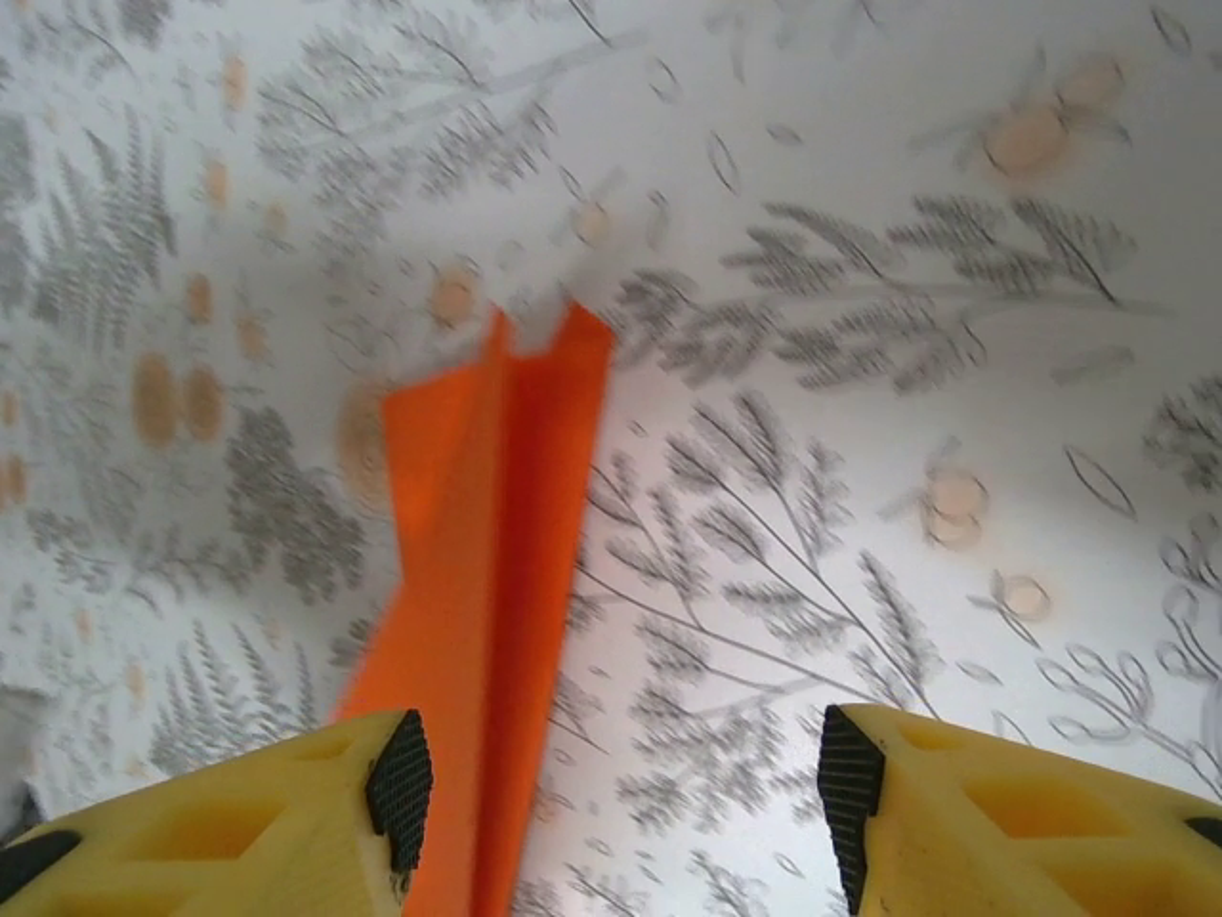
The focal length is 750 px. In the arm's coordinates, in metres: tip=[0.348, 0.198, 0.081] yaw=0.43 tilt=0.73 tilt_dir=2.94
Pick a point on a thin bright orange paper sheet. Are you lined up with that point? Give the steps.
Thin bright orange paper sheet: at (489, 444)
Spot straight below the gripper: (822, 626)
Error right in the picture ≈ -0.077 m
Error up in the picture ≈ 0.036 m
Picture right, in the arm's axes = (cos(yaw), sin(yaw)) = (cos(0.43), sin(0.43)) = (0.909, 0.417)
Picture up, in the arm's axes = (-sin(yaw), cos(yaw)) = (-0.417, 0.909)
Move = error right × picture right + error up × picture up = -0.077 × (0.909, 0.417) + 0.036 × (-0.417, 0.909) = (-0.085, 0.001) m
Target = tip + move = (0.348, 0.198) + (-0.085, 0.001) = (0.263, 0.199) m
Distance to move = √((-0.085)² + 0.001²) = 0.085 m
Lined up (within 0.02 m)? 0.085 ≥ 0.02, so no
